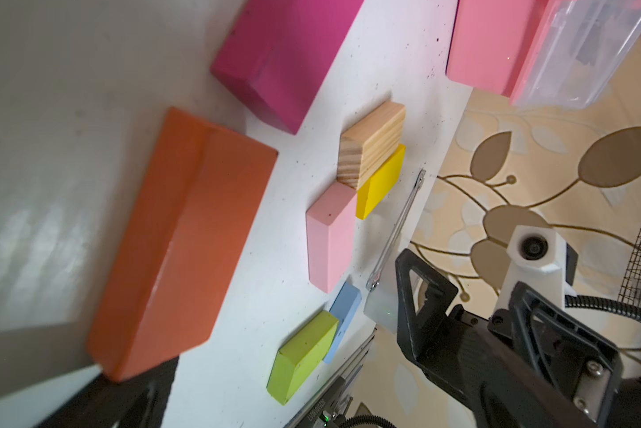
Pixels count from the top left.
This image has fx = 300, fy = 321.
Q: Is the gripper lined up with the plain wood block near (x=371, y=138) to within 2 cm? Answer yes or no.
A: No.
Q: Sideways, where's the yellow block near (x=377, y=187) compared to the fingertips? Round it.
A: Roughly 4 cm to the right for the yellow block near (x=377, y=187).
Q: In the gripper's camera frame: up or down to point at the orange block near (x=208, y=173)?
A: Camera frame says up.
